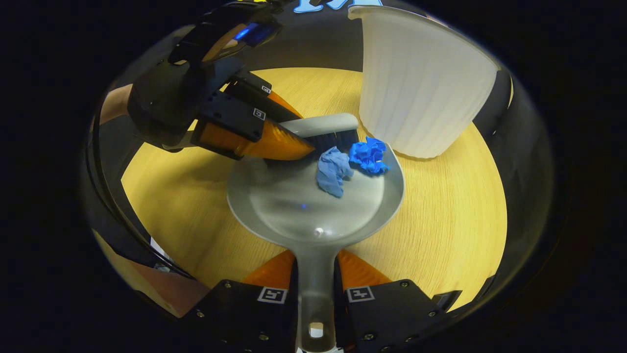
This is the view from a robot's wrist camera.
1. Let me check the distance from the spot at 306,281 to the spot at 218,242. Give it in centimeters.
about 13.9 cm
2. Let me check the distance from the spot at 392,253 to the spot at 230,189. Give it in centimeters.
about 19.0 cm
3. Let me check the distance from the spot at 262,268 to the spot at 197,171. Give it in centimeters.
about 23.2 cm
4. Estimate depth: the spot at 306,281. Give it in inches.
about 3.5 in
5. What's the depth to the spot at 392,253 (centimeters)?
about 14.1 cm
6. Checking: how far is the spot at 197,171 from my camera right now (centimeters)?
about 22.3 cm
